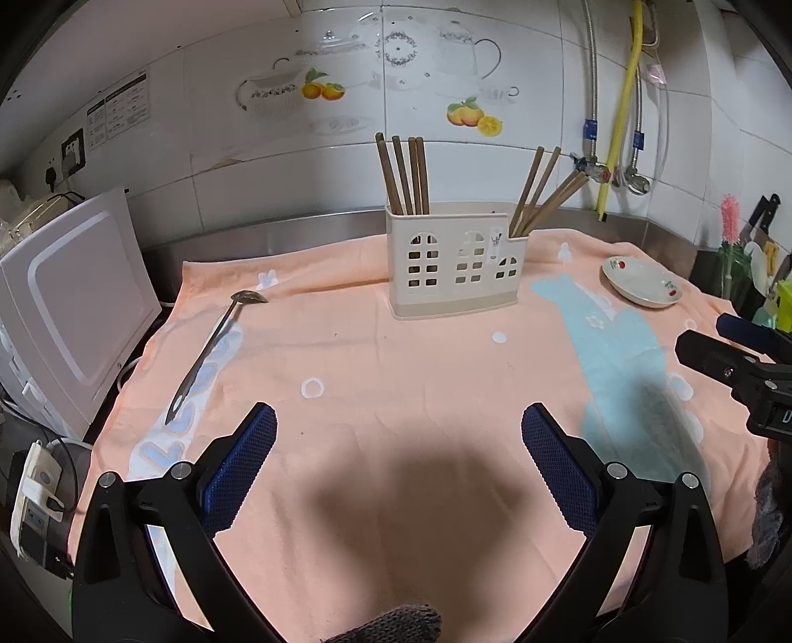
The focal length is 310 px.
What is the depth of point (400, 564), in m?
0.163
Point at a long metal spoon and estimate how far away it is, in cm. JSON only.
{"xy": [240, 298], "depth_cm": 41.7}
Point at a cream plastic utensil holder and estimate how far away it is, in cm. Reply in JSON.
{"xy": [455, 259], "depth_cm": 37.0}
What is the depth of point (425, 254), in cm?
36.1
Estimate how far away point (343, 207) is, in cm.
46.9
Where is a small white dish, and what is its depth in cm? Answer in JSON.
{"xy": [647, 284], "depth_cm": 46.4}
